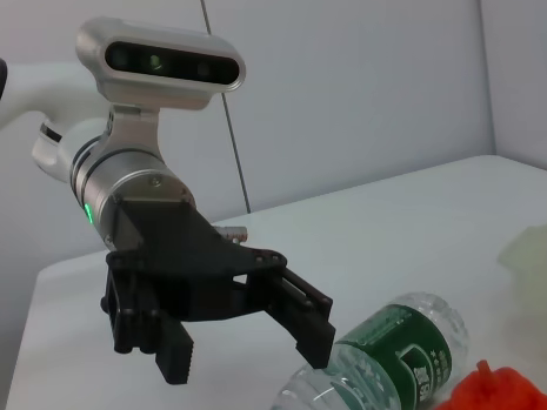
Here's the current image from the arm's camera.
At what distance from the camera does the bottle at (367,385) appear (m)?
0.382 m
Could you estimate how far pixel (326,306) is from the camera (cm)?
34.0 cm
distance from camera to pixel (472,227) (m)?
0.721 m
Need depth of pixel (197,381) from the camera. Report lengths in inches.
20.6 in
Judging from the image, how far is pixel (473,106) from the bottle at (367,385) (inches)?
25.9 in
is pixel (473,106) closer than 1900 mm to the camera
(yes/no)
Yes
